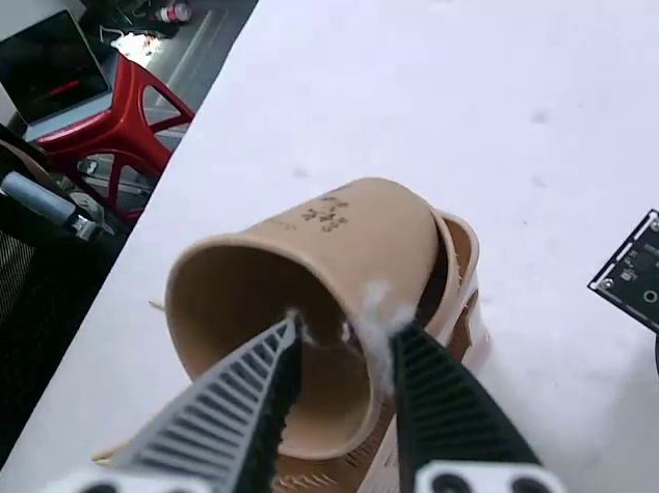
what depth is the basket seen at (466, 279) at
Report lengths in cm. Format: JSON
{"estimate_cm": 18.7}
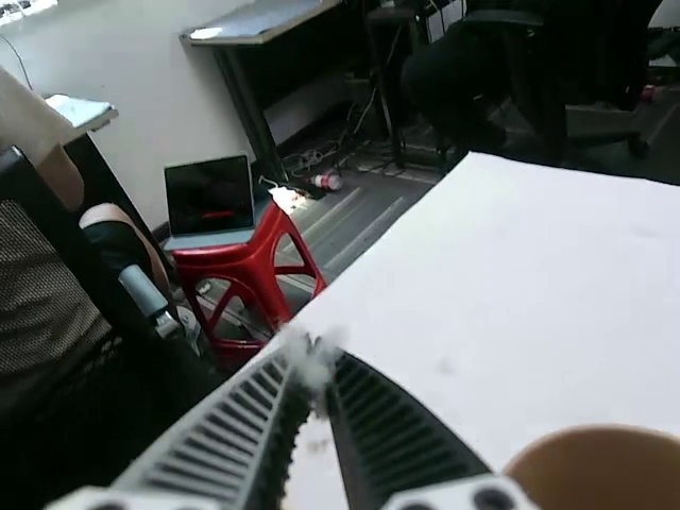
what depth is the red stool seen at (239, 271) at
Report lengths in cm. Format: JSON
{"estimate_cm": 125.5}
